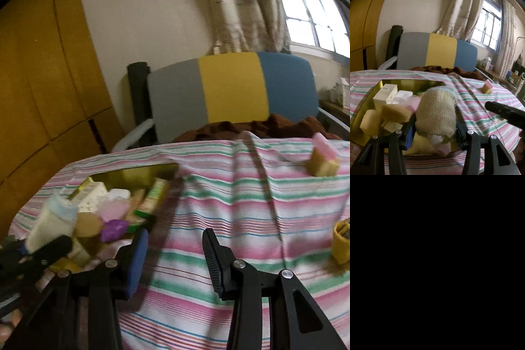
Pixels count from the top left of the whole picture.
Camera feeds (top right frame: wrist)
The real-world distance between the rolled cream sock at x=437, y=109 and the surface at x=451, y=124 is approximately 24 mm.
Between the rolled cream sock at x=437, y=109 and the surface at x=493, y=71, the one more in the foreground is the rolled cream sock at x=437, y=109.
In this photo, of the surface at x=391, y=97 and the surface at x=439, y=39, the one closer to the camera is the surface at x=391, y=97.
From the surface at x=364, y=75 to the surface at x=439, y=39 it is 943 mm.
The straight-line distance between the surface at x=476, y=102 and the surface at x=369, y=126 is 421 mm.
